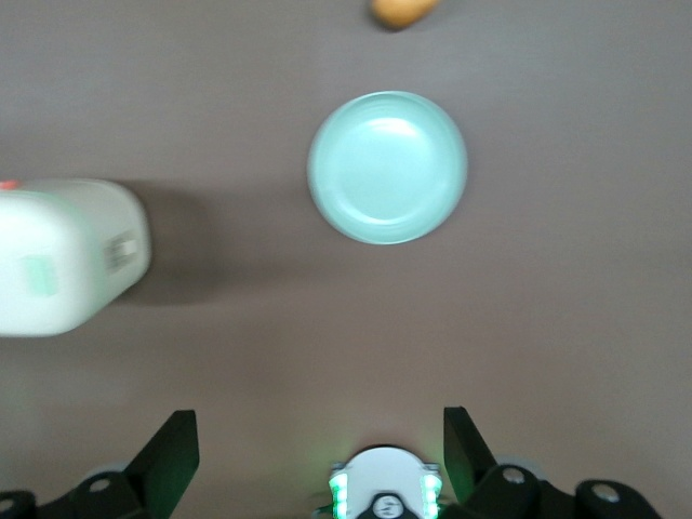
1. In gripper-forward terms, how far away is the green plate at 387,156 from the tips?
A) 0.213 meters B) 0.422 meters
B) 0.422 meters
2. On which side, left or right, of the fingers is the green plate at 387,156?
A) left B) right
B) right
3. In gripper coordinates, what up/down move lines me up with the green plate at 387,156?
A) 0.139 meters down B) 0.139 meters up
B) 0.139 meters up
